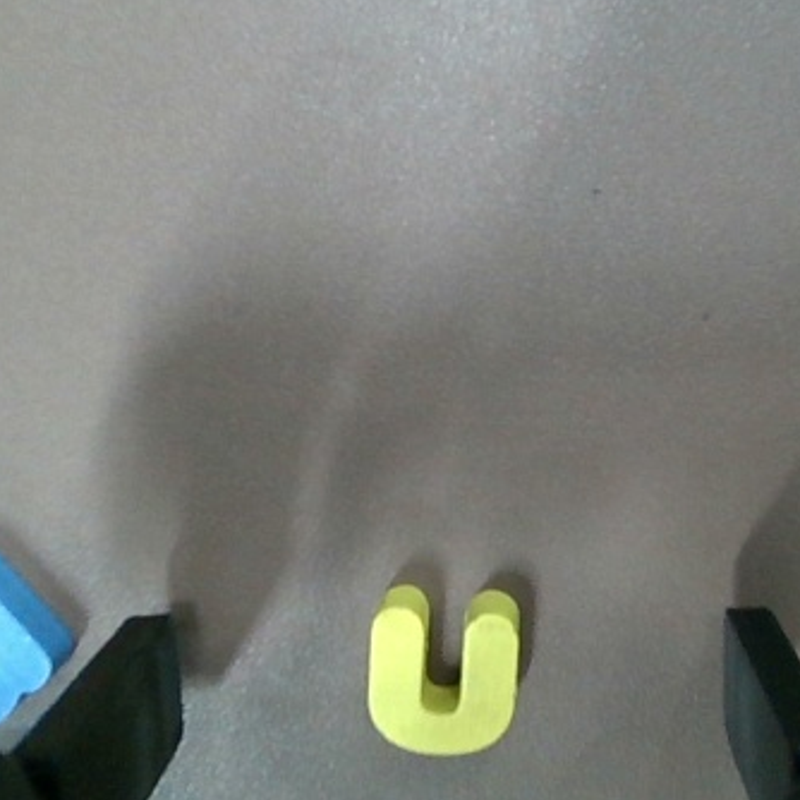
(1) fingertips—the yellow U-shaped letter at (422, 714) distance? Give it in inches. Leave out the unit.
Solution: 0.9
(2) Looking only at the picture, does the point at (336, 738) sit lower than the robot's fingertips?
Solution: yes
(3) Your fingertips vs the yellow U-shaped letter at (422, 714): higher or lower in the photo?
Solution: higher
